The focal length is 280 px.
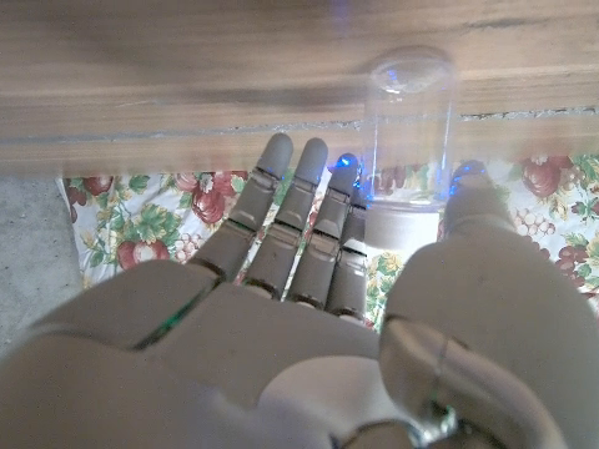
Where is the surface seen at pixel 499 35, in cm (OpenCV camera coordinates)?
(7.9, -6.9, 10.2)

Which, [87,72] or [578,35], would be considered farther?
[87,72]

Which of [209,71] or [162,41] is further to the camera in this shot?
[209,71]

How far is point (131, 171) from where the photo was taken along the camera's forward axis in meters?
0.50

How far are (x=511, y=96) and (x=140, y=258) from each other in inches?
23.39

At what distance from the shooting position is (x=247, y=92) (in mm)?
163

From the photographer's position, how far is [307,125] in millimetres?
228

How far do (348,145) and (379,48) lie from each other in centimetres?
19.3

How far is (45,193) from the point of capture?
582 mm

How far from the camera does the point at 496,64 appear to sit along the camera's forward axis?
0.12 m

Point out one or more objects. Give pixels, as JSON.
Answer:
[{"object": "medicine bottle", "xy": [409, 139]}]

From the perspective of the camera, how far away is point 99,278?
22.95 inches

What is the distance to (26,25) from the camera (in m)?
0.11

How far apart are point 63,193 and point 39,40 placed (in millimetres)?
585

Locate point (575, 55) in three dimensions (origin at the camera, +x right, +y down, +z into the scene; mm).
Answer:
(127, -72, 113)

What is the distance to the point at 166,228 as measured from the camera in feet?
1.80

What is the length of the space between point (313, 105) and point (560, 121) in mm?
221

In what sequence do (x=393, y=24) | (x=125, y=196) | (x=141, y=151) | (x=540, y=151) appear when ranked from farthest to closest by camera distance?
1. (x=125, y=196)
2. (x=540, y=151)
3. (x=141, y=151)
4. (x=393, y=24)
